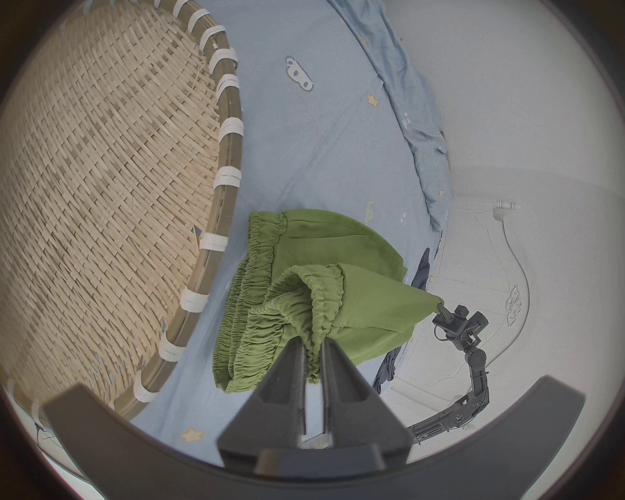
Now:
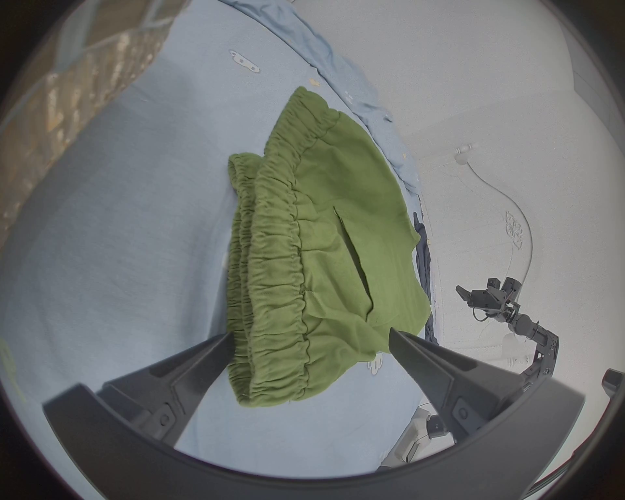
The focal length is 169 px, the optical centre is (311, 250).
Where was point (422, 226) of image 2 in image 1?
[427, 264]
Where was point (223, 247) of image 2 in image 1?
[227, 276]
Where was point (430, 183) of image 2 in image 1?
[458, 224]
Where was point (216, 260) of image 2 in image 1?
[220, 283]
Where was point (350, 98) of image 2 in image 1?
[406, 123]
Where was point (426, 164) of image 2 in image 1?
[463, 203]
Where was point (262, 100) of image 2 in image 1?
[301, 130]
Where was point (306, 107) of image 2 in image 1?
moved
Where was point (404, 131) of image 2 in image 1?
[457, 161]
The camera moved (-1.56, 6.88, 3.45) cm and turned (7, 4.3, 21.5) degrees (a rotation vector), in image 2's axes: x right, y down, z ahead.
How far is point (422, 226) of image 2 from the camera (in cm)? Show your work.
Same point in image 1: (427, 264)
Lens distortion: too large to triangulate
Depth by eye ≈ 62.8 cm
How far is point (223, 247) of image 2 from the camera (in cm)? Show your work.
Same point in image 1: (227, 276)
Lens distortion: too large to triangulate
Depth by eye ≈ 9.4 cm
